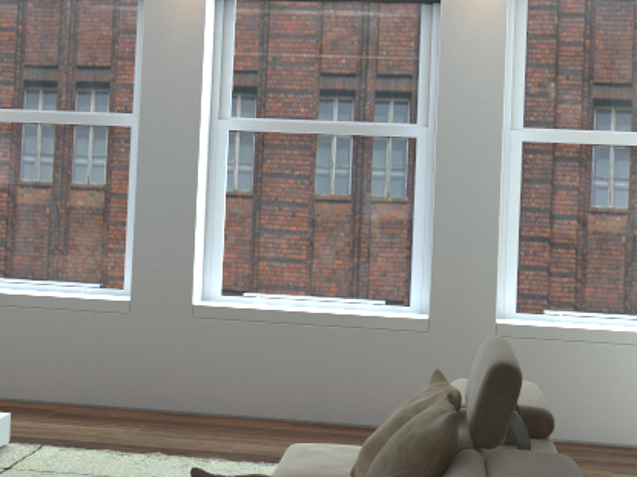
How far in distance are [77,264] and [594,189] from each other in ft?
10.9

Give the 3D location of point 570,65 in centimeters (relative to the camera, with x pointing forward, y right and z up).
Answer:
(856, 156, 108)

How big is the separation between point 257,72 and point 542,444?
4.47 m

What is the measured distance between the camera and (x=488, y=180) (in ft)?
27.1

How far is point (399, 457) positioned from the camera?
398 centimetres

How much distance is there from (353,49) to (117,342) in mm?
2383

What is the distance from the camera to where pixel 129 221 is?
28.9 ft

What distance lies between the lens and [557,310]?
28.2ft

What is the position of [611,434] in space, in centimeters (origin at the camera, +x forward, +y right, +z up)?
(824, 170, -114)

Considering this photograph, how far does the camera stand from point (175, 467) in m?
6.77

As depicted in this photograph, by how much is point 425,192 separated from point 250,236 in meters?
1.15

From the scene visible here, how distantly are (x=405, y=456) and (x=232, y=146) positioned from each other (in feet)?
16.4

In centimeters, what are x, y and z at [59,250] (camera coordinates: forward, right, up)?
(885, -170, -8)

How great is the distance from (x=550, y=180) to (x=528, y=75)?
66cm

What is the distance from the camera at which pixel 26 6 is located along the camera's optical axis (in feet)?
29.1

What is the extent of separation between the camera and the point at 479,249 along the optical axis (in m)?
8.28

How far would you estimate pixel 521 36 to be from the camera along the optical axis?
857cm

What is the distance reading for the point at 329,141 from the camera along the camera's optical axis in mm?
8673
